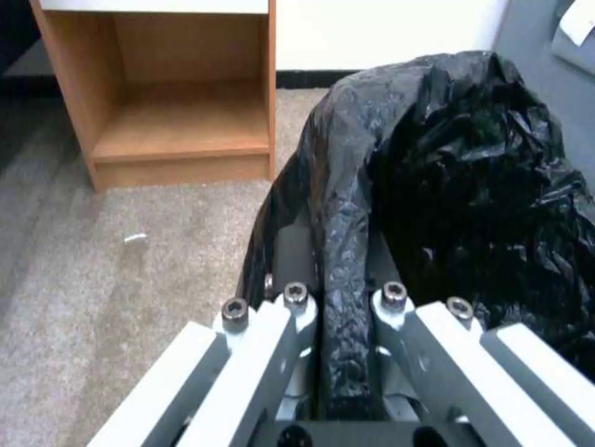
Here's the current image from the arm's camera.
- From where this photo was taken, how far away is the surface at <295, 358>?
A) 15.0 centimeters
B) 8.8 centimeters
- B
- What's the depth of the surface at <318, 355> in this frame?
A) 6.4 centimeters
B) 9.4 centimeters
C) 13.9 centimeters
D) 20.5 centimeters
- B
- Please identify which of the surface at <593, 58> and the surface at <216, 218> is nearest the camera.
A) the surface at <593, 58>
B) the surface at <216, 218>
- B
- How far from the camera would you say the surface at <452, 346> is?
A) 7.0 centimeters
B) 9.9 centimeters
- A
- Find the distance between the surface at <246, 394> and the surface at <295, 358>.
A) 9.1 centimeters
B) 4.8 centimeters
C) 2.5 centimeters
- C
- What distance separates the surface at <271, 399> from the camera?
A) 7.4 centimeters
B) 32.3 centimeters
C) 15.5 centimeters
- A
